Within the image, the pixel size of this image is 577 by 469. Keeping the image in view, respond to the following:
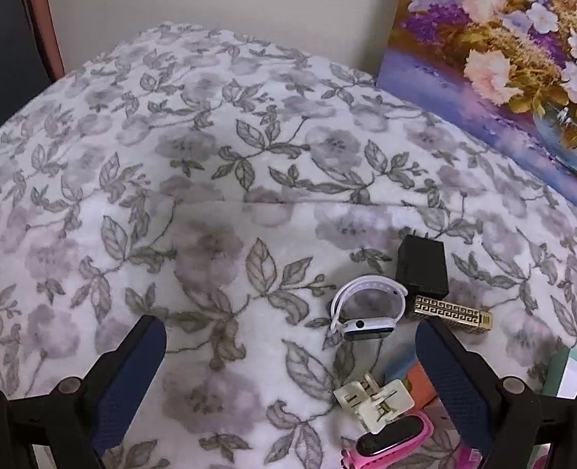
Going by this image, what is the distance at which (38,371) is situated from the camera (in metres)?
0.190

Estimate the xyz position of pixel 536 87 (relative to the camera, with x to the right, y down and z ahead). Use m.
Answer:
(0.313, -0.184, 0.280)

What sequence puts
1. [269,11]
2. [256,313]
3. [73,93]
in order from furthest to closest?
[269,11] > [73,93] > [256,313]

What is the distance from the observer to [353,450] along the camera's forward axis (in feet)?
0.531

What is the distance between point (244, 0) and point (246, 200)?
0.419 metres

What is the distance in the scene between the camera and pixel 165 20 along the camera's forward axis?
56.8 cm

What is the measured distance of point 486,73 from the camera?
1.024ft

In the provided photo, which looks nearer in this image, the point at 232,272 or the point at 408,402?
the point at 408,402

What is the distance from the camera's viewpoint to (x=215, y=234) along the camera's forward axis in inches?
10.63

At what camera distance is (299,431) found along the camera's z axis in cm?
19.3

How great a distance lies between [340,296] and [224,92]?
304 millimetres

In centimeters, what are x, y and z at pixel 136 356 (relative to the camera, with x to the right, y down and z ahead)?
(-4.7, 3.8, 8.6)

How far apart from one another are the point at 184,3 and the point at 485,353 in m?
0.759

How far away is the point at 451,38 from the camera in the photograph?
1.019 ft

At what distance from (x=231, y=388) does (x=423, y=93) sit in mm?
418

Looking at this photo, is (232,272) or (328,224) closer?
(232,272)

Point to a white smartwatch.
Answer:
[366, 308]

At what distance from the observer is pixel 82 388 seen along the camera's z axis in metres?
0.065
